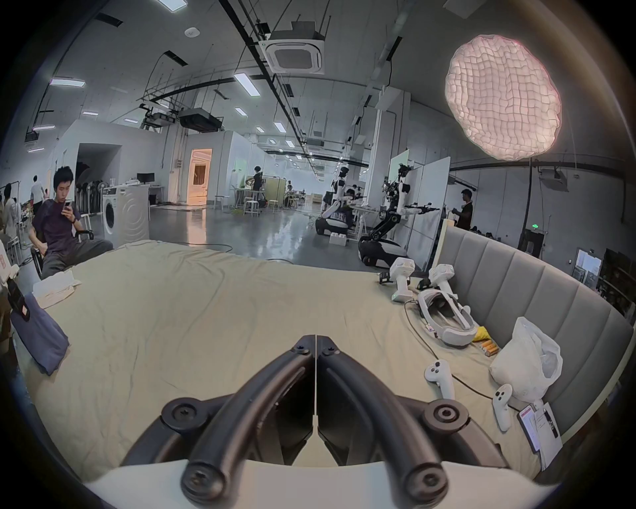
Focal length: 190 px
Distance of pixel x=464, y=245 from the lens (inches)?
29.7 inches
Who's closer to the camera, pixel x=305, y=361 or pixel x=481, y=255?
Pixel x=305, y=361
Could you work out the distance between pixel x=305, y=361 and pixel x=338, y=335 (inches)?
18.5 inches
